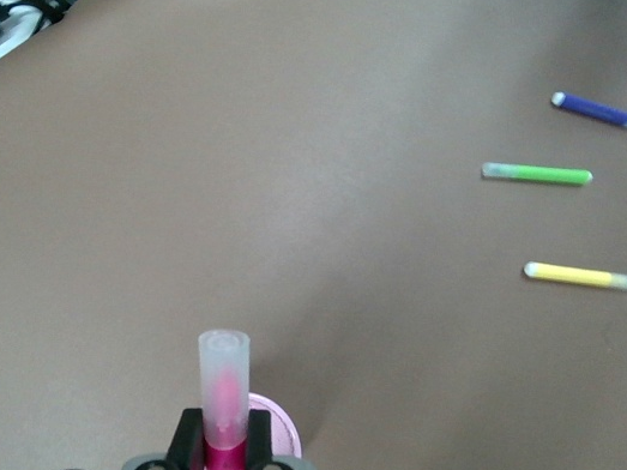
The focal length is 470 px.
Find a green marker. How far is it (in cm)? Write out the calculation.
Pixel: (579, 178)
Edges: (482, 169), (592, 178)
Span in the image = √((592 − 482)² + (178 − 169)²) = 110 px
Real span ≈ 13.5 cm
Depth = focal length × real span / span in the image = 470 × 13.5 / 110 = 57.7 cm
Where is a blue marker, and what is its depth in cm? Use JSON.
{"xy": [574, 103], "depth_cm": 56.9}
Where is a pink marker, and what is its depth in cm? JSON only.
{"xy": [224, 349], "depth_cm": 13.4}
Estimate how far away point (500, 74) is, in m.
0.579
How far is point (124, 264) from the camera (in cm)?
45.5
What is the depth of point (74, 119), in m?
0.487
